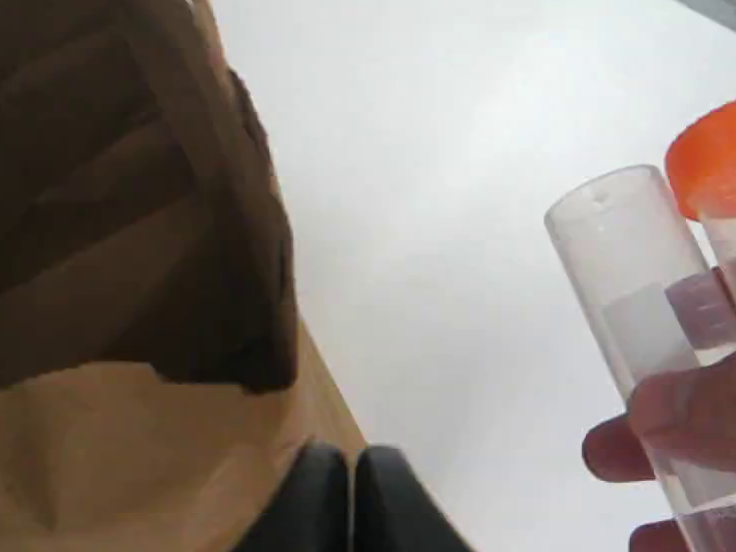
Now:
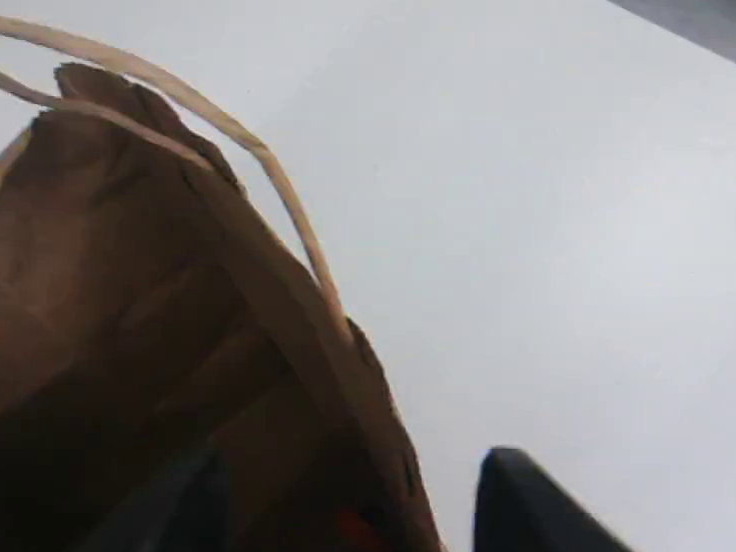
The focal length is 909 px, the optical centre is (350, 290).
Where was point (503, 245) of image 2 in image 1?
[289, 106]
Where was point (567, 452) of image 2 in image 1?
[351, 326]
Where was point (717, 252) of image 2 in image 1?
[510, 111]
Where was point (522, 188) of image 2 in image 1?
[311, 43]
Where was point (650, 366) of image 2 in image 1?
[438, 233]
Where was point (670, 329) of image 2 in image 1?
[460, 193]
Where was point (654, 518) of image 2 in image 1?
[436, 390]
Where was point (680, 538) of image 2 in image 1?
[461, 409]
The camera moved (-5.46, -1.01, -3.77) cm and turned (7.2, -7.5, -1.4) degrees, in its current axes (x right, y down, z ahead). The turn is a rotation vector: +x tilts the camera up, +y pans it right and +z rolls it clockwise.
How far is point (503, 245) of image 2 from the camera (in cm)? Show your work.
Match in image 1: (289, 106)
Lens distortion: small
Without the rotation = (289, 106) rotated by (-7.2, 7.5, 1.4) degrees = (411, 223)
Shift in x = 411 - 503 = -92 px
Pixels from centre = 411 - 350 = 61 px
Depth = (focal length * move right - pixels from centre * move ahead) / shift = (909 * (-5.46) - 61 * (-3.77)) / (-92) = (-4963.14 - (-229.97)) / (-92) = -4733.17 / (-92) = 51.4 cm
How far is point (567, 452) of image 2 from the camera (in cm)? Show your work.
Match in image 1: (351, 326)
Lens distortion: small
Without the rotation = (351, 326) rotated by (-7.2, 7.5, 1.4) degrees = (469, 444)
Shift in x = 469 - 567 = -98 px
Pixels from centre = 469 - 350 = 119 px
Depth = (focal length * move right - pixels from centre * move ahead) / shift = (909 * (-5.46) - 119 * (-3.77)) / (-98) = (-4963.14 - (-448.63)) / (-98) = -4514.51 / (-98) = 46.1 cm
